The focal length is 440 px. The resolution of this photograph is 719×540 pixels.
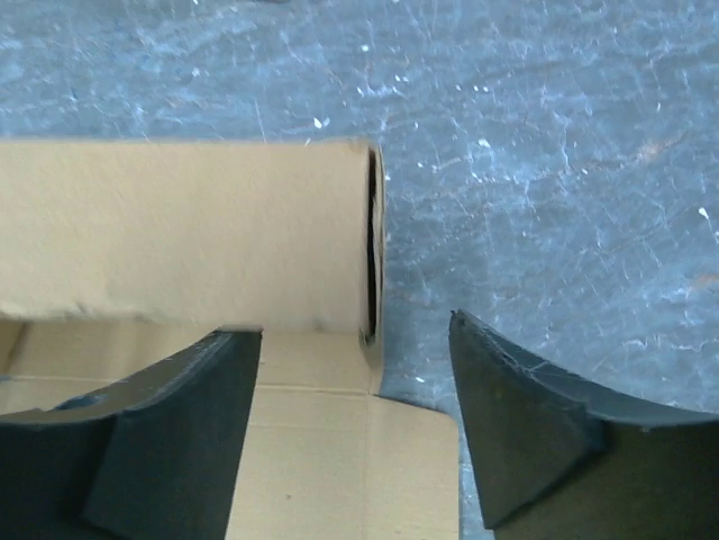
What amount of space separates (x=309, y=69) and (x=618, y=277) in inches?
10.89

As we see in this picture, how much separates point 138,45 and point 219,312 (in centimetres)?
34.5

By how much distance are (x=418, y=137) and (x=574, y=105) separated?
0.121 metres

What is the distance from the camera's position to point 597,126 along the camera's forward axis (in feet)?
1.064

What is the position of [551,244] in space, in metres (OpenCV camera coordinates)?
(0.135, -0.019, 0.307)

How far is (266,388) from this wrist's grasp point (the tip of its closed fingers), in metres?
0.167

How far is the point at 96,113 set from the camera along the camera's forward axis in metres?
0.347

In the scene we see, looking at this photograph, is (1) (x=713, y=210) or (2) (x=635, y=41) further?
(2) (x=635, y=41)

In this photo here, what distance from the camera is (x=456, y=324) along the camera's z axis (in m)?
0.140

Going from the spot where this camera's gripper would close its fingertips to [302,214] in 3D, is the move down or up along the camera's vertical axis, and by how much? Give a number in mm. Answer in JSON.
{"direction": "up", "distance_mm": 33}

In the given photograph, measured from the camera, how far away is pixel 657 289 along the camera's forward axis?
0.974 ft

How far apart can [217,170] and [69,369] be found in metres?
0.256

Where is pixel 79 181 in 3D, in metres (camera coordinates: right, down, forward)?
(-0.083, -0.027, 0.128)

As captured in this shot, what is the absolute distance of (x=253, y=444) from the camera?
28.6cm

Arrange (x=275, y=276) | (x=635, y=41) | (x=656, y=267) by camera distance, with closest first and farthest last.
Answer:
1. (x=275, y=276)
2. (x=656, y=267)
3. (x=635, y=41)

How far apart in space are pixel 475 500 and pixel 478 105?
0.277m

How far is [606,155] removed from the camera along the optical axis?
319mm

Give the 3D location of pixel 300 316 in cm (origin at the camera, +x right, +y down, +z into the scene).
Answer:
(-1.5, 1.2, 11.4)

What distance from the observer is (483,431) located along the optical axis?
11.0 cm

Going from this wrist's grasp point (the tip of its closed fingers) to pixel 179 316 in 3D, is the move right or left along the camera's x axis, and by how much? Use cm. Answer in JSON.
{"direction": "left", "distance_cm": 4.5}

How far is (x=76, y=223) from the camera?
0.124 meters

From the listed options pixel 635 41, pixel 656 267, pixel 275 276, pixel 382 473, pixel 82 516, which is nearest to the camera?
pixel 82 516

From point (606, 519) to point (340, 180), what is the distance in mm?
99

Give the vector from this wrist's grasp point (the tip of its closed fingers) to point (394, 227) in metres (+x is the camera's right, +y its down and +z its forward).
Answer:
(0.027, -0.048, 0.165)

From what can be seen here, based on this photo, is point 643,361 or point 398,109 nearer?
point 643,361

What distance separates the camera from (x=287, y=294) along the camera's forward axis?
11.6cm

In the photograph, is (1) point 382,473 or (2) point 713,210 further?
(2) point 713,210
